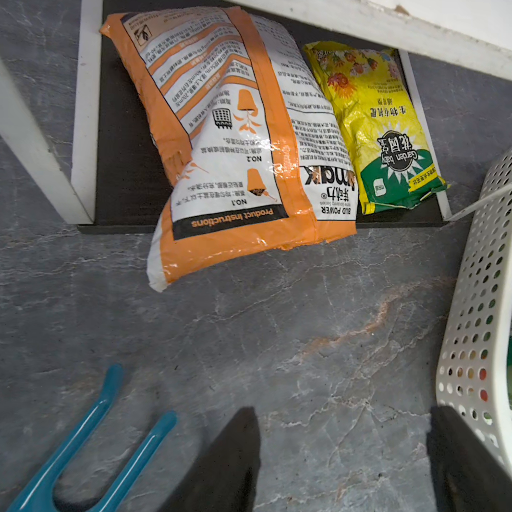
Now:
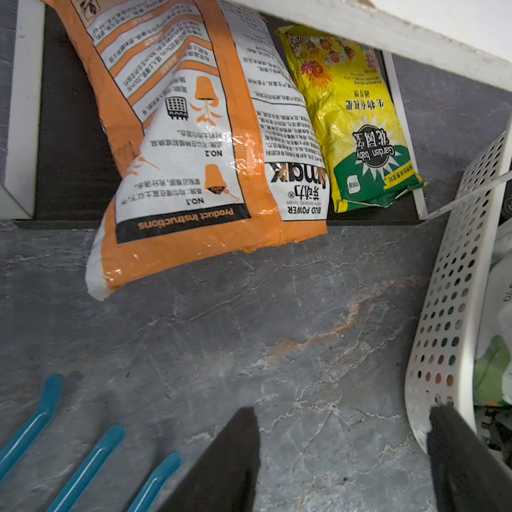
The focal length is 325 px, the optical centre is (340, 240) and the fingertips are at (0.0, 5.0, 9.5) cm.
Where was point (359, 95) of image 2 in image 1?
[383, 103]
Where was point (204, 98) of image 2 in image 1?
[245, 109]
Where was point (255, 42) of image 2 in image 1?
[287, 57]
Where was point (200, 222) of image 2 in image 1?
[244, 221]
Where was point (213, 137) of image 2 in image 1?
[253, 143]
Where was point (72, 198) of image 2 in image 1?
[126, 205]
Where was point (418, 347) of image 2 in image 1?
[448, 345]
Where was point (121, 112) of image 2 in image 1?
[170, 125]
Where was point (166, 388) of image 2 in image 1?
[210, 381]
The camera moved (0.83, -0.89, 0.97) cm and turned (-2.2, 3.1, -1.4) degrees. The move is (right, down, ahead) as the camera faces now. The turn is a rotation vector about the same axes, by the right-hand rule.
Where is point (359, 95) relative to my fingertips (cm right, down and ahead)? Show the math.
Match in image 1: (383, 103)
Lens distortion: small, but non-square pixels can throw off triangulation
Depth ≈ 26.8 cm
Right of the camera ≈ 1.6 cm
Down from the camera ≈ -11.2 cm
Offset = (right, down, depth) - fingertips = (1.6, -11.2, 26.8) - (0.0, 5.0, 9.5) = (1.6, -16.2, 17.3) cm
Would the fingertips close on that exact spot? no
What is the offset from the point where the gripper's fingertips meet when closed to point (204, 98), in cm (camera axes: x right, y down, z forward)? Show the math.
Match in image 1: (245, 109)
Lens distortion: small
Corrected for the turn = (245, 109) rotated by (2.2, -3.1, 1.4) degrees = (227, 89)
Shift in x = 227 - 204 = 23 px
Pixels from centre = 227 - 340 = -113 px
Depth = (focal length × move right - pixels from centre × move ahead) / shift = (325 × 0.83 - (-113) × 0.97) / 23 = (269.75 - (-109.61)) / 23 = 379.36 / 23 = 16.5 cm
Right of the camera ≈ -6.9 cm
Down from the camera ≈ -6.8 cm
Offset = (right, down, depth) - fingertips = (-6.9, -6.8, 16.5) - (0.0, 5.0, 9.5) = (-6.9, -11.8, 7.0) cm
Would the fingertips close on that exact spot? no
